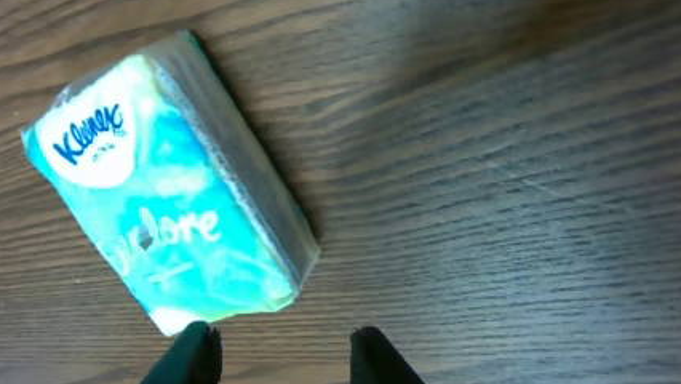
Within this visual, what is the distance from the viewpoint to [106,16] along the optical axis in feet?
0.454

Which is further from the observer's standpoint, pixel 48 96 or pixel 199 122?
pixel 48 96

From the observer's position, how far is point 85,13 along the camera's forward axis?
14.0cm

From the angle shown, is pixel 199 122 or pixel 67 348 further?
pixel 67 348

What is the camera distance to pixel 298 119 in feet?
0.453

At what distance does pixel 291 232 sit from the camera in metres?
0.141

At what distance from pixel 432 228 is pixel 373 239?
0.018 m

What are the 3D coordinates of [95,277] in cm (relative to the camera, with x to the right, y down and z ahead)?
(-9.7, 3.4, 19.9)

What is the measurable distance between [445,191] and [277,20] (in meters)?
0.061

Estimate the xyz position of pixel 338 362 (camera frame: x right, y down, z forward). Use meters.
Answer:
(-0.001, 0.058, 0.181)

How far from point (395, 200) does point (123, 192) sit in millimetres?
71

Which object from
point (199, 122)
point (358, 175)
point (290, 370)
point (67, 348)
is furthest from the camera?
point (67, 348)

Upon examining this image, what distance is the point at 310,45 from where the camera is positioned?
0.127 metres

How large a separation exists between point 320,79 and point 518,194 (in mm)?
57

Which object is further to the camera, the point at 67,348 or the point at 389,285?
the point at 67,348

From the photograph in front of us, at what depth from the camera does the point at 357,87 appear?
12.9cm

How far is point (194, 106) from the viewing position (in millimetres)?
122

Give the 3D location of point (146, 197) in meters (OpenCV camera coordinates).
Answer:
(-0.049, 0.001, 0.128)

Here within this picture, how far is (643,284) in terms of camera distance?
0.135 meters

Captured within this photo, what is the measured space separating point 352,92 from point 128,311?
0.441 ft

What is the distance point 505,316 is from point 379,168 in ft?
0.181

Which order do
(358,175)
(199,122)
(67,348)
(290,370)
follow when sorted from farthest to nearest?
(67,348)
(290,370)
(358,175)
(199,122)

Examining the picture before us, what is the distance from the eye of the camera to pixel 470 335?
0.519 feet
